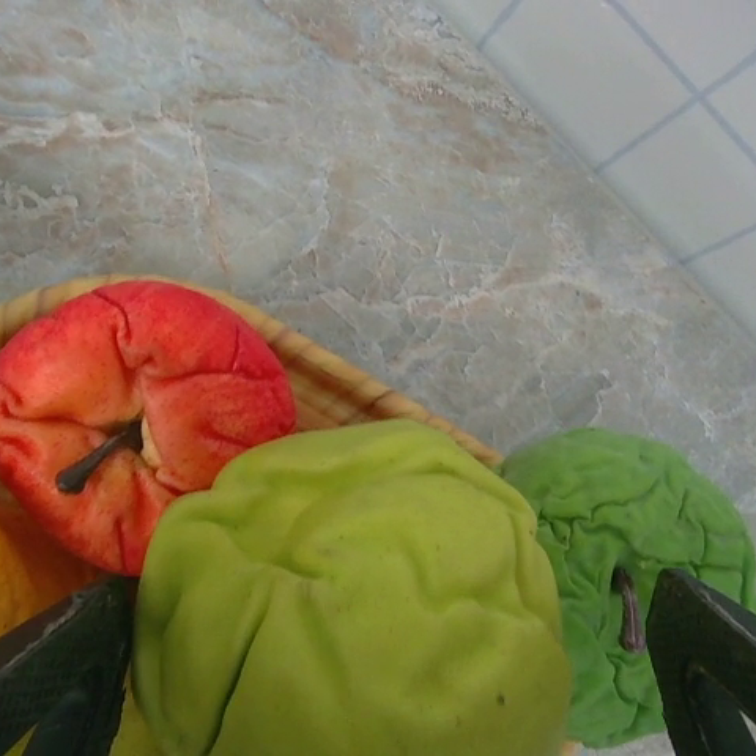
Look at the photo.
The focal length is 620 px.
### If a flash went off at the camera, which object would its light reach first, the yellow-green pear or the red apple at (129, 411)?
A: the red apple B: the yellow-green pear
B

### Is more or less of the green apple at (627, 536) found on the photo's left half than on its right half?
A: less B: more
A

### Supposing the image were spun a quarter turn twice, would the yellow-green pear lie to the right or left of the red apple at (129, 411)?
A: right B: left
B

### Sweeping the yellow-green pear away from the green apple at (627, 536) means moving it which way in the image, right or left?
A: left B: right
A

### Measuring the gap starting at the red apple at (129, 411) and ending at the gripper, which direction would the ruler point, from the camera's view, right or left?
A: left B: right
B

